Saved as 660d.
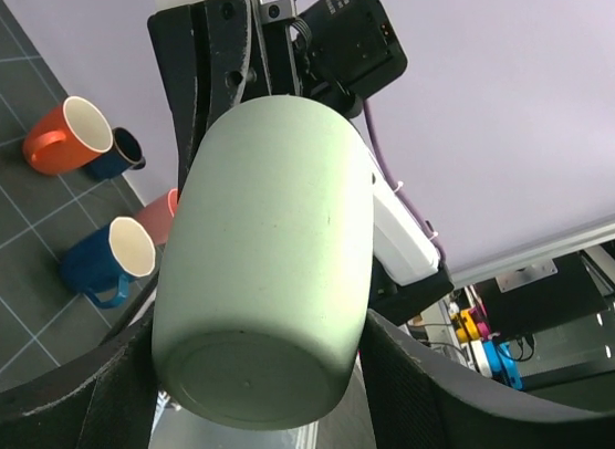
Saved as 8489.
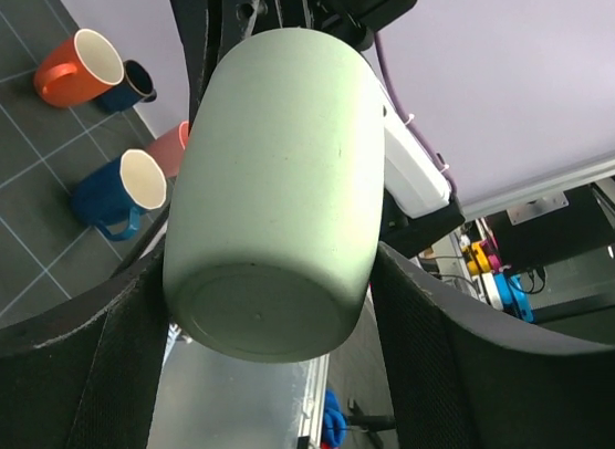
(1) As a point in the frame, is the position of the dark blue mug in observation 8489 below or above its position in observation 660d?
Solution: above
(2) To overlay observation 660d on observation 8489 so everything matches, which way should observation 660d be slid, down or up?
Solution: up
